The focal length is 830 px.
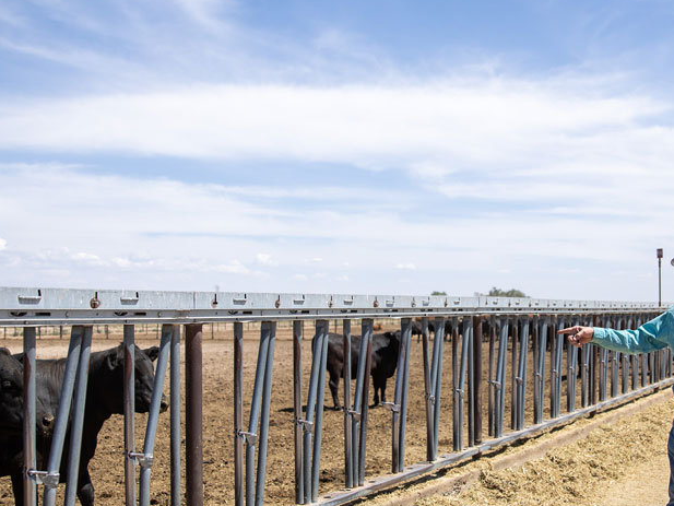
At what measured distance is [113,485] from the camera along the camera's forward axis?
8.71m

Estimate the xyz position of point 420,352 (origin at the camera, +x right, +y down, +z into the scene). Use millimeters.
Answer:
(2110, 2526, 20737)

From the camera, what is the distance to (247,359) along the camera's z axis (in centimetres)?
3311

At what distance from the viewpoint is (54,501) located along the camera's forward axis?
422 centimetres

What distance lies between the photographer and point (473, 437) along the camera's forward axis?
8287 mm

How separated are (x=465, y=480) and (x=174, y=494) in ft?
10.5

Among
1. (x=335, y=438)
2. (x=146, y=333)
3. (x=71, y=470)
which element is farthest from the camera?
(x=146, y=333)

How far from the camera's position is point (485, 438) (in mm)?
9012

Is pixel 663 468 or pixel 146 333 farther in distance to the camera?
pixel 146 333

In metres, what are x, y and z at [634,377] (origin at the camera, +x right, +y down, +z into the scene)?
(5.29, 2.22, 14.21)

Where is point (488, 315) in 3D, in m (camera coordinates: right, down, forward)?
(1.68, 0.69, 9.01)

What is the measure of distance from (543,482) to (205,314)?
4046 millimetres

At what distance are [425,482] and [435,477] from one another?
32 cm

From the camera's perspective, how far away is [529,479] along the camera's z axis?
7.51 metres

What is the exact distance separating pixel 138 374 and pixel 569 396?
21.5 ft

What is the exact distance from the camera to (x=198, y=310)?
16.6ft

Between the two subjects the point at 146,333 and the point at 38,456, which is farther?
the point at 146,333

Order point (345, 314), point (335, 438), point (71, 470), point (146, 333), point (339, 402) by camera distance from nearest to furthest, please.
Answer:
point (71, 470) < point (345, 314) < point (335, 438) < point (339, 402) < point (146, 333)

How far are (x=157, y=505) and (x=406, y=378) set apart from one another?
2643 mm

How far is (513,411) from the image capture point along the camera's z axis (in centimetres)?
948

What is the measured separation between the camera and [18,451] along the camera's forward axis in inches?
235

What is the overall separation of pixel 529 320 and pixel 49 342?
109ft

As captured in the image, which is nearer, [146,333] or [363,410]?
[363,410]
